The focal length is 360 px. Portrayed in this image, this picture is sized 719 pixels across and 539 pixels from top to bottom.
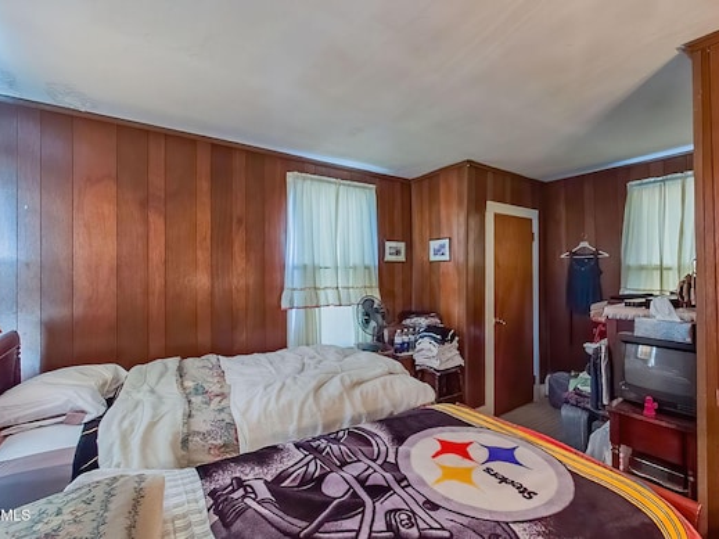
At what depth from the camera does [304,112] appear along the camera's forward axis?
94.2 inches

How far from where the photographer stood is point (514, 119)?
8.12 ft

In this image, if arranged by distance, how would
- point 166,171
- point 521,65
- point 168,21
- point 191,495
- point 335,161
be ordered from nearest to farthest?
point 191,495 → point 168,21 → point 521,65 → point 166,171 → point 335,161

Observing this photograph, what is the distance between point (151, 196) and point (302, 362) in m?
1.63

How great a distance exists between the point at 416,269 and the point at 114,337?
111 inches

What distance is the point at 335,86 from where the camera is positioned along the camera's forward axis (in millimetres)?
2035

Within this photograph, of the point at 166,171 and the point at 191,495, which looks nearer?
the point at 191,495

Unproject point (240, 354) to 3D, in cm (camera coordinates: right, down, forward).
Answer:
(-98, 70, 300)

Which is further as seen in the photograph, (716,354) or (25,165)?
(25,165)

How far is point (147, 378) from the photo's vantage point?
2083 millimetres

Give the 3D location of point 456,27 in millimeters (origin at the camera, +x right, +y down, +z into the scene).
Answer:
(411, -1028, 1527)

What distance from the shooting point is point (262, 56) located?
175cm

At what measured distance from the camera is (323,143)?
296cm

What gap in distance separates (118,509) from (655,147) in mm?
4060

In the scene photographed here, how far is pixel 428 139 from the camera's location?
2.85 m

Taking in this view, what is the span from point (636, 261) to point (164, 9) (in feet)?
13.1

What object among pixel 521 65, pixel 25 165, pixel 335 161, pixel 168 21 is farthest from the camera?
pixel 335 161

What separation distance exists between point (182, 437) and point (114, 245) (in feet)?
5.28

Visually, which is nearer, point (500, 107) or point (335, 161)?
point (500, 107)

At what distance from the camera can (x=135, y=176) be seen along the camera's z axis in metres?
2.59

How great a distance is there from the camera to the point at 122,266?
254 centimetres

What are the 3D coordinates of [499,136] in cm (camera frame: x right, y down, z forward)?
(109, -103, 279)

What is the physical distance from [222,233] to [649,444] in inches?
122
